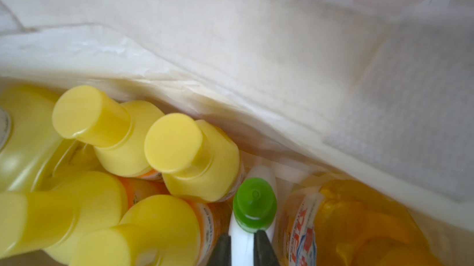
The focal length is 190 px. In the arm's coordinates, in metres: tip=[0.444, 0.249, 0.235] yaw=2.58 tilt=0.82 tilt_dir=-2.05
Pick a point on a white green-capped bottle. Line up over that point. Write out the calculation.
White green-capped bottle: at (243, 260)
Where the gripper would land: (247, 234)
Gap right in the image ~ -0.004 m
Gap up in the image ~ -0.016 m
Image right, in the arm's axes = (cos(yaw), sin(yaw)) = (cos(2.58), sin(2.58)) = (-0.846, 0.533)
Image up, in the arm's axes = (-sin(yaw), cos(yaw)) = (-0.533, -0.846)
Move = gap right * image right + gap up * image up = -0.004 * (-0.846, 0.533) + (-0.016) * (-0.533, -0.846) = (0.012, 0.011) m
Target = tip + move = (0.444, 0.249) + (0.012, 0.011) = (0.456, 0.260) m
Length of the move = sqrt(0.012**2 + 0.011**2) = 0.016 m
Lined up before moving (within 0.02 m)? 0.016 < 0.02, so yes
